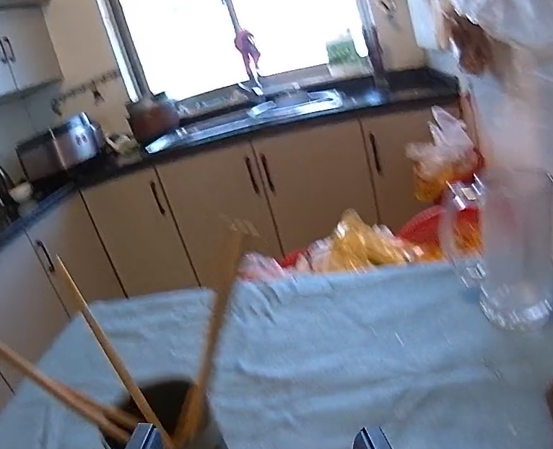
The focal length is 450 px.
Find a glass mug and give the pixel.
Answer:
[514,247]

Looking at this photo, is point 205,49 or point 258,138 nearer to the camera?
point 258,138

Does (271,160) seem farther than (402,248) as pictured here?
Yes

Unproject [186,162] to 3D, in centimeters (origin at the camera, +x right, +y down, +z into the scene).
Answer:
(-31.0, -22.3, 153.1)

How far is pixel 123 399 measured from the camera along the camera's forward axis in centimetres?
29.0

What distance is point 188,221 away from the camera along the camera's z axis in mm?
1629

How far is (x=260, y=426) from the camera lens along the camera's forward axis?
1.201ft

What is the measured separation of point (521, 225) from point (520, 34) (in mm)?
330

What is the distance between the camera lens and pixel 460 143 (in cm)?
111.6

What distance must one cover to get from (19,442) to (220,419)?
0.828 feet

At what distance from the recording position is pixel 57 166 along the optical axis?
158.2cm

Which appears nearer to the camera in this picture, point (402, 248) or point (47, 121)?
point (402, 248)

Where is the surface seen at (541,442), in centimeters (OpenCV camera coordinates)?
(21.3, 15.8, 27.2)

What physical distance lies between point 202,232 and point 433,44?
1.079m

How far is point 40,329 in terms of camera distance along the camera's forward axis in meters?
1.283

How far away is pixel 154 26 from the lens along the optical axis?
196.7 centimetres

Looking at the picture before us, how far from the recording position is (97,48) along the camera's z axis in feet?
6.322

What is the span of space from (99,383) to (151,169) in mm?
1176
